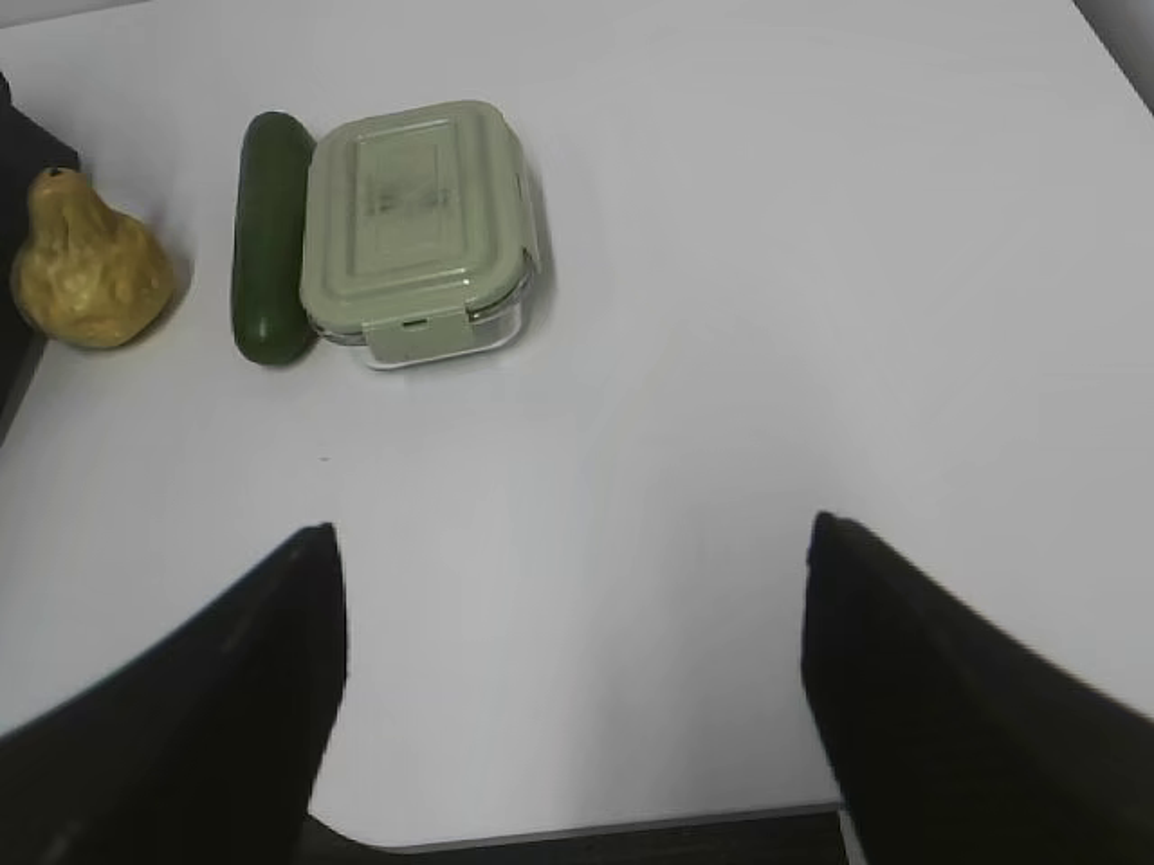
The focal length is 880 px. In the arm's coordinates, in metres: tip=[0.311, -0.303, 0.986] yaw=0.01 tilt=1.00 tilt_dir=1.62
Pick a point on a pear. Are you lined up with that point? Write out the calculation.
Pear: pixel (94, 278)
Going straight down, the gripper lands at: (598, 820)
Error right in the image ~ -0.230 m
Error up in the image ~ 0.234 m
Image right, in the arm's axes = (cos(yaw), sin(yaw)) = (cos(0.01), sin(0.01)) = (1.000, 0.010)
Image up, in the arm's axes = (-sin(yaw), cos(yaw)) = (-0.010, 1.000)
Move = error right * image right + error up * image up = -0.230 * (1.000, 0.010) + 0.234 * (-0.010, 1.000) = (-0.232, 0.232) m
Goal = tip + move = (0.311, -0.303) + (-0.232, 0.232) = (0.079, -0.071) m
Distance to move = sqrt((-0.232)**2 + 0.232**2) = 0.328 m
Lined up (within 0.02 m)? 0.328 >= 0.02, so no
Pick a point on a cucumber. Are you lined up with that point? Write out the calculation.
Cucumber: pixel (274, 332)
Going straight down, the gripper lands at: (598, 820)
Error right in the image ~ -0.145 m
Error up in the image ~ 0.208 m
Image right, in the arm's axes = (cos(yaw), sin(yaw)) = (cos(0.01), sin(0.01)) = (1.000, 0.010)
Image up, in the arm's axes = (-sin(yaw), cos(yaw)) = (-0.010, 1.000)
Move = error right * image right + error up * image up = -0.145 * (1.000, 0.010) + 0.208 * (-0.010, 1.000) = (-0.147, 0.207) m
Goal = tip + move = (0.311, -0.303) + (-0.147, 0.207) = (0.164, -0.096) m
Distance to move = sqrt((-0.147)**2 + 0.207**2) = 0.254 m
Lined up (within 0.02 m)? 0.254 >= 0.02, so no
